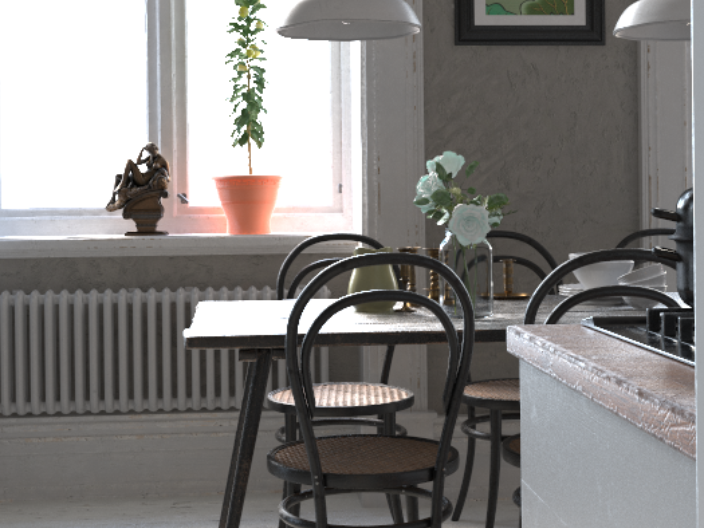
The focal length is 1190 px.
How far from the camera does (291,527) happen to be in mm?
2832

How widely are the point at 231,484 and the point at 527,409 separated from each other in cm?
206

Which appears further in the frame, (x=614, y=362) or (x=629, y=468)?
(x=614, y=362)

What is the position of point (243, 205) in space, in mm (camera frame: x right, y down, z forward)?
(-377, -203, 4115)

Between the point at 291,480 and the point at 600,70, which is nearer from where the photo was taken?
the point at 291,480

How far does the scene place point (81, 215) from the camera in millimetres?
4292

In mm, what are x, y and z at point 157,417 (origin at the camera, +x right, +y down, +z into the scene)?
(-670, 527, 4128)

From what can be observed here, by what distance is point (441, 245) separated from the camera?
9.59ft

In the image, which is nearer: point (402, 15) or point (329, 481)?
point (329, 481)

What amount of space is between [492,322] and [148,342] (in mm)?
1611

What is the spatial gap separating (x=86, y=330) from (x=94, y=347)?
12 centimetres

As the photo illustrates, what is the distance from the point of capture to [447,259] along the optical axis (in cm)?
290

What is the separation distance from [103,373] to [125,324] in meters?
0.22

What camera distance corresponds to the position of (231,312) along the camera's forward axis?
317cm

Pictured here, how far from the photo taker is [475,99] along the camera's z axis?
400cm

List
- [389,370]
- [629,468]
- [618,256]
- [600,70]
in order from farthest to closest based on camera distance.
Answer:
[600,70] > [389,370] > [618,256] > [629,468]

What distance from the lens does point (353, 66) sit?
420 centimetres

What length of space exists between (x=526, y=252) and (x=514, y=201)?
18 cm

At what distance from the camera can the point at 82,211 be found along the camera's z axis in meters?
4.29

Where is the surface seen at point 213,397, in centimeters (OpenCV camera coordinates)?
(-47, 45, 409)

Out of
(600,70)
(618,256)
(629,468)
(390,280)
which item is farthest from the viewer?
(600,70)

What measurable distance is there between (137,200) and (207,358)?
600 mm

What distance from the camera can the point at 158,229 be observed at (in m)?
4.29
